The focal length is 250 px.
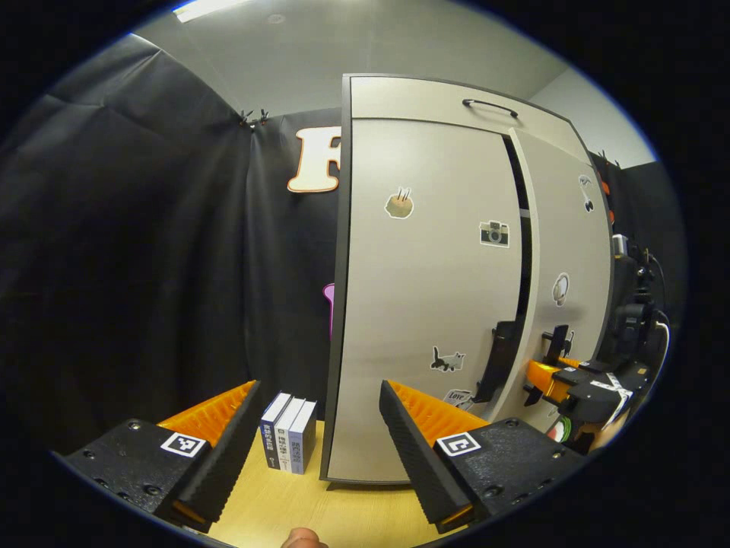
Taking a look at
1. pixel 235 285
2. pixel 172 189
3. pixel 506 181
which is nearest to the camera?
pixel 506 181

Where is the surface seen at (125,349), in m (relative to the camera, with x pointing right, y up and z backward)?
(-0.511, -0.191, -0.309)

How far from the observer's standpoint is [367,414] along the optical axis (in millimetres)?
326

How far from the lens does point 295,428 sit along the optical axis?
1.548ft

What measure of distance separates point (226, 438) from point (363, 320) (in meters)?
0.265

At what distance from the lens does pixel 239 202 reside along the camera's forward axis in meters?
0.749

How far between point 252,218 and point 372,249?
641 mm

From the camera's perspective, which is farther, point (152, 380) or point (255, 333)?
point (255, 333)

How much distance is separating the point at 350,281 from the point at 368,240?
0.221 feet

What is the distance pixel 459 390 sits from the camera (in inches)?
12.43

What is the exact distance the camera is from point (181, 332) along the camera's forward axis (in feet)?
1.607

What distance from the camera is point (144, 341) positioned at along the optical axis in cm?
36.6

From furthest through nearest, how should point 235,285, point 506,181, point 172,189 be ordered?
point 235,285 → point 172,189 → point 506,181

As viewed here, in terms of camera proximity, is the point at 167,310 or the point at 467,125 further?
the point at 167,310

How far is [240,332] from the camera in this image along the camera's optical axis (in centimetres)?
76.1

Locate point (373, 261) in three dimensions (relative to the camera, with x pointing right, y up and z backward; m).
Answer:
(0.012, 0.019, -0.323)

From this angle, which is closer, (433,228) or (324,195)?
(433,228)

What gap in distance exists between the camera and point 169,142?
0.378 metres

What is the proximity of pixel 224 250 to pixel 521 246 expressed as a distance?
0.783 meters

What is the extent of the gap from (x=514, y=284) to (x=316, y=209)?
64.9 cm

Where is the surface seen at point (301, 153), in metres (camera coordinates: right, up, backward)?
(-0.214, 0.505, -0.768)

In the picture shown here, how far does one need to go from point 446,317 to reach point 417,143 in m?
0.291

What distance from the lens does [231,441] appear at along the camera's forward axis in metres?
0.066
